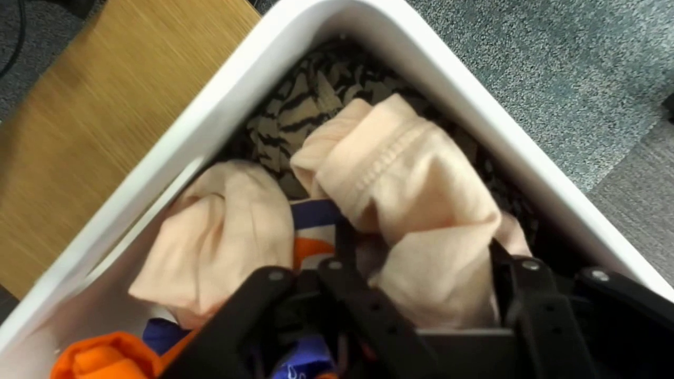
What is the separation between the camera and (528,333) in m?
0.088

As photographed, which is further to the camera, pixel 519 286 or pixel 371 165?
pixel 371 165

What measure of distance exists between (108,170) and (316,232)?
0.686ft

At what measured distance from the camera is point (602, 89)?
87.1 cm

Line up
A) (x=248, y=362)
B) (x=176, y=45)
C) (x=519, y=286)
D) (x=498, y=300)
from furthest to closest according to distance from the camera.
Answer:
(x=176, y=45)
(x=498, y=300)
(x=519, y=286)
(x=248, y=362)

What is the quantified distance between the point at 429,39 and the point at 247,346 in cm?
9.5

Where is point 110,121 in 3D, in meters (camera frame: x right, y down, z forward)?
(-0.163, -0.050, 0.276)

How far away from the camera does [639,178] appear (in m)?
0.953

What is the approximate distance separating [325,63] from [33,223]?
0.913 feet

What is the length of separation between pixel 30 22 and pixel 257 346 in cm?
109.9

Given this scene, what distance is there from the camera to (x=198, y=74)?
0.865ft

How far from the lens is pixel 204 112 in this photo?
10.9 centimetres

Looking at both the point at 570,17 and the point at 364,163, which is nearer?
the point at 364,163

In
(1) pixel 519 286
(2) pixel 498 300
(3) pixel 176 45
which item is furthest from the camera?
(3) pixel 176 45

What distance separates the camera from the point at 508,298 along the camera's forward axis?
0.122 metres

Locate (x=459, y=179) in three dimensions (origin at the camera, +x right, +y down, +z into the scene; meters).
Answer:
(0.042, -0.004, 0.134)

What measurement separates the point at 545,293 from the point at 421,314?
0.139 ft

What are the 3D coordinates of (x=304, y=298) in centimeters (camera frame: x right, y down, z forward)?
(-1.0, 3.2, 11.5)

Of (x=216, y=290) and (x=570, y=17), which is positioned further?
(x=570, y=17)

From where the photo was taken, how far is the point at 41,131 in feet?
0.919

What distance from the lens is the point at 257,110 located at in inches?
7.22

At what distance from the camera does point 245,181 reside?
0.173 meters

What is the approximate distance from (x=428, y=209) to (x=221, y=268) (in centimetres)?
8.3
